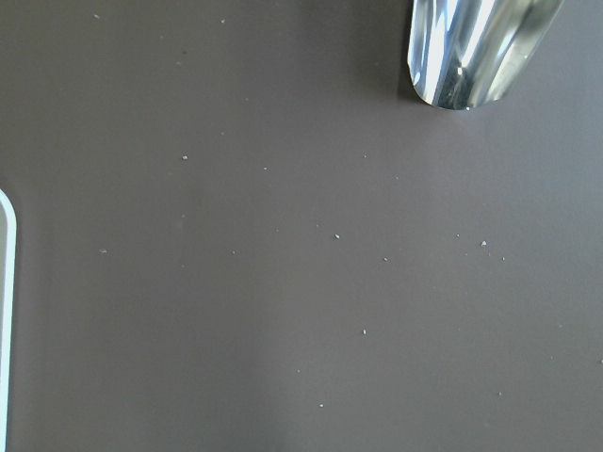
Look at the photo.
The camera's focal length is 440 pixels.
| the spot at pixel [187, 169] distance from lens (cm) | 30.1 |
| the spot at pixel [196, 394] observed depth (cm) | 30.5 |
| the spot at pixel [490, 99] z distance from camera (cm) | 29.1 |
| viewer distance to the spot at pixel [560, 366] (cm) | 30.7 |
